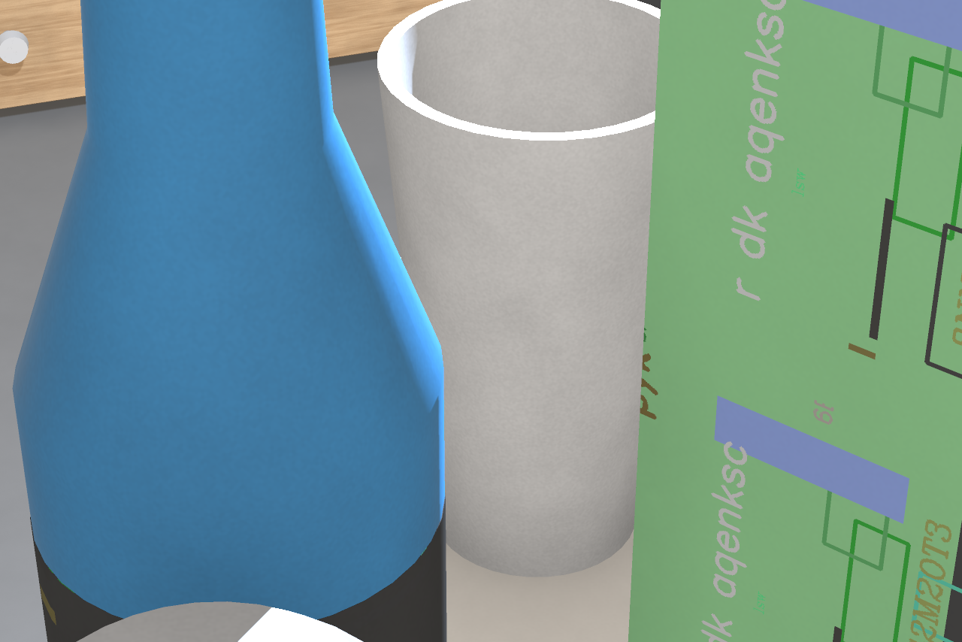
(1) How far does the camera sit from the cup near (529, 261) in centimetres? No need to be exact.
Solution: Around 44 cm
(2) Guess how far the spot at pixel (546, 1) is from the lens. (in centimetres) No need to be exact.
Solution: Around 47 cm
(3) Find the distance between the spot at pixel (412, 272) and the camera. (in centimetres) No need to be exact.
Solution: Around 46 cm
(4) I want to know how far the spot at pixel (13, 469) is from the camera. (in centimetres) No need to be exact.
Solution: Around 153 cm
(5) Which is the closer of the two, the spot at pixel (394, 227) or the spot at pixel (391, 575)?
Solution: The spot at pixel (391, 575)
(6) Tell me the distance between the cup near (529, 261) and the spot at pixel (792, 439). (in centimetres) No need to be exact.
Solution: Around 14 cm
